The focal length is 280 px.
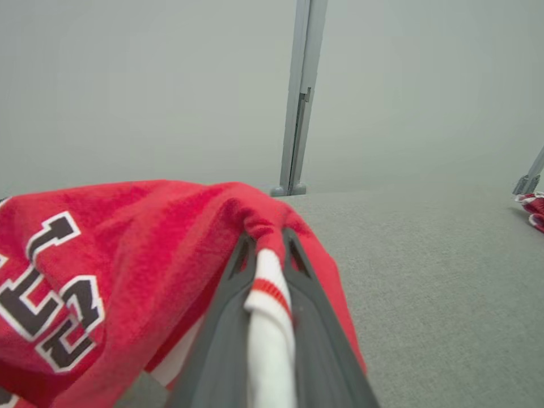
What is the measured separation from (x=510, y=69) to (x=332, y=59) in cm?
59.0

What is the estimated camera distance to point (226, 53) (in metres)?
0.60

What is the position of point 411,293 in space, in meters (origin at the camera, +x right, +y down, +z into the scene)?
(0.153, 0.097, 0.296)

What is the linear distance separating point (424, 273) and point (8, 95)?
0.76 m

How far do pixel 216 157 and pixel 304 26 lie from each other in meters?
0.35

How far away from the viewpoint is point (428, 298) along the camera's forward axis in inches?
11.43

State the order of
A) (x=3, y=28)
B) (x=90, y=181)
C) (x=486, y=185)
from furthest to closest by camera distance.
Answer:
(x=486, y=185), (x=90, y=181), (x=3, y=28)

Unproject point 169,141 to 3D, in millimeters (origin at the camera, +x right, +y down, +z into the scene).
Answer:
(-236, -143, 650)

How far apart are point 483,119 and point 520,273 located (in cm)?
75.2

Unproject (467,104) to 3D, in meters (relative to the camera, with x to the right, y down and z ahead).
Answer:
(0.594, -0.303, 0.837)

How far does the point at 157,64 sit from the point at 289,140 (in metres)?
0.35

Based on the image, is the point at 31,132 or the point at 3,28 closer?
the point at 3,28

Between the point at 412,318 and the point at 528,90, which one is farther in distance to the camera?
the point at 528,90

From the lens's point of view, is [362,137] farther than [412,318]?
Yes

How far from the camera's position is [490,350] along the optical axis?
0.24 meters

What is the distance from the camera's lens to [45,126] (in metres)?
0.56

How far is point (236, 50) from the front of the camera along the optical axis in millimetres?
598

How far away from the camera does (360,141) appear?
0.81m

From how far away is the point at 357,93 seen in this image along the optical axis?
2.402 feet

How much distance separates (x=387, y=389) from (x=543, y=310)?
226 mm

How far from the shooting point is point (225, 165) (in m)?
0.72

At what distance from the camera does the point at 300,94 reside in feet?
2.29

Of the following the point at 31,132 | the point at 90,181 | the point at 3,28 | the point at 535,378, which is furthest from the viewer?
the point at 90,181
